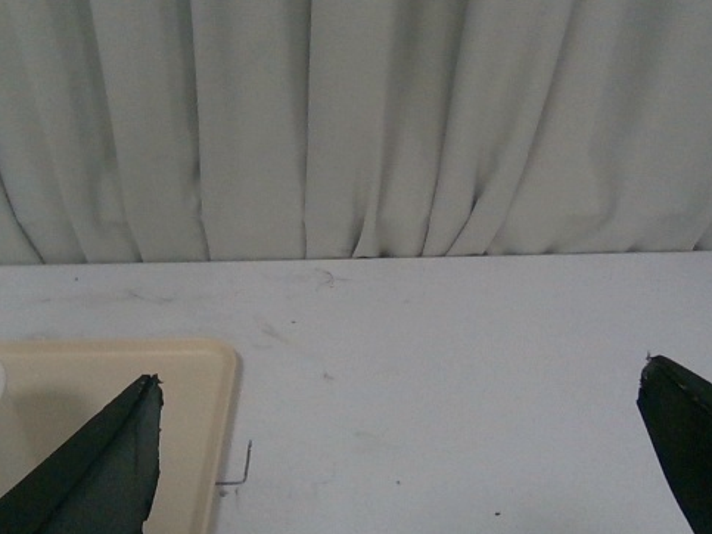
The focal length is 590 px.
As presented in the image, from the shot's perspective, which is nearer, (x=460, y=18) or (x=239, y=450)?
(x=239, y=450)

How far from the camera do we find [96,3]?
43.5 centimetres

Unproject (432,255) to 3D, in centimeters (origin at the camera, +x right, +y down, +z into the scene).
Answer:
(8.1, -1.2, 63.0)

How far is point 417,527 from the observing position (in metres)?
0.369

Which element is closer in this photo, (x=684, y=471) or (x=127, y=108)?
(x=684, y=471)

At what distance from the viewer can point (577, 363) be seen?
49.8 cm

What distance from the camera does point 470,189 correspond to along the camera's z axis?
1.843 feet

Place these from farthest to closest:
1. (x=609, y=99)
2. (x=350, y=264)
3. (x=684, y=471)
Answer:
(x=350, y=264) > (x=609, y=99) > (x=684, y=471)

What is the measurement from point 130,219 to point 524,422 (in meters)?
0.402

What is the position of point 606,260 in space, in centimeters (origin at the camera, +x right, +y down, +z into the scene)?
(26.5, -0.7, 63.1)

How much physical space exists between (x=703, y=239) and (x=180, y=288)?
55.1 cm

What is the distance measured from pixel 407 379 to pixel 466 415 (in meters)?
0.055

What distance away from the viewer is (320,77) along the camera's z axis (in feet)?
1.575

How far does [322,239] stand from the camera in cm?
60.5

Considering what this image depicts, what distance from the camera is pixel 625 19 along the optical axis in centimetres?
48.7

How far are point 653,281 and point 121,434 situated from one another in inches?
24.22

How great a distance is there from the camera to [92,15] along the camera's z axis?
0.454 metres

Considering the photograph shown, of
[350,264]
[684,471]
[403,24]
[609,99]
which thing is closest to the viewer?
[684,471]

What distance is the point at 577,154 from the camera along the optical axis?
21.80 inches

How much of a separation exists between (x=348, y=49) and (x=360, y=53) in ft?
0.033

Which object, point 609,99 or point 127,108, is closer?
point 127,108

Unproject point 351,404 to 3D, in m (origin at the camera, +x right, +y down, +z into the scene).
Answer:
(-0.004, 0.105, 0.453)

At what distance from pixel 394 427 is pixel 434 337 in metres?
0.111
